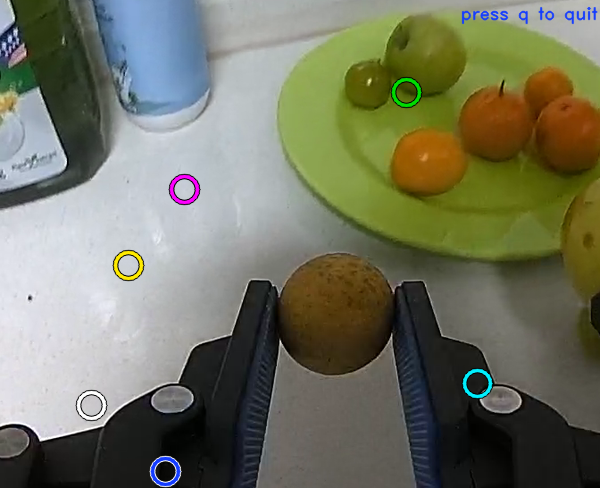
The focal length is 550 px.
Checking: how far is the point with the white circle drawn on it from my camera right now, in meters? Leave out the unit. 0.219
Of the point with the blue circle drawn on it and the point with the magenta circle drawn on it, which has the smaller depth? point with the blue circle drawn on it
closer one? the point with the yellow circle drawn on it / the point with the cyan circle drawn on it point with the cyan circle drawn on it
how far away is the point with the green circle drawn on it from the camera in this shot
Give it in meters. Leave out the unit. 0.333
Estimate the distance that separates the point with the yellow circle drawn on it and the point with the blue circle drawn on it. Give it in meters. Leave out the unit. 0.205
